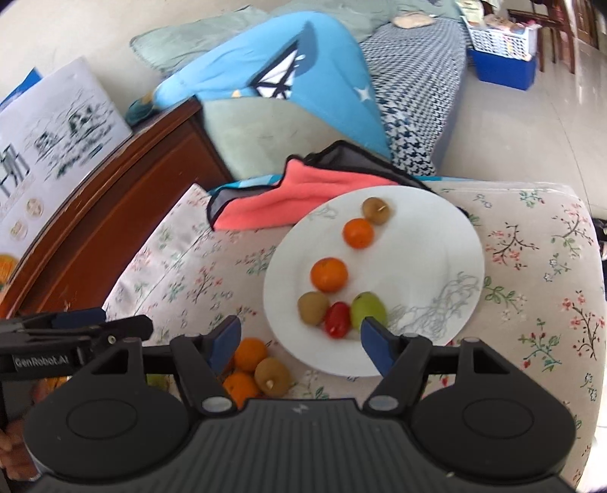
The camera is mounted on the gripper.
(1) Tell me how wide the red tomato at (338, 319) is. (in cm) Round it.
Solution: Best guess: 2 cm.
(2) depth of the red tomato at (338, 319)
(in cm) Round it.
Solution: 21 cm or so.
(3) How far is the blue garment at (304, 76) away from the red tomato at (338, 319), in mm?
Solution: It's about 284 mm.
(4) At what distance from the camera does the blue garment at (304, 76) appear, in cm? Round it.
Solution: I'd estimate 30 cm.
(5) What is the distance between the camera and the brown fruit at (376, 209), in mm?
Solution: Close to 264 mm.
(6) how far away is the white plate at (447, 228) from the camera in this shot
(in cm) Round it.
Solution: Depth: 23 cm.
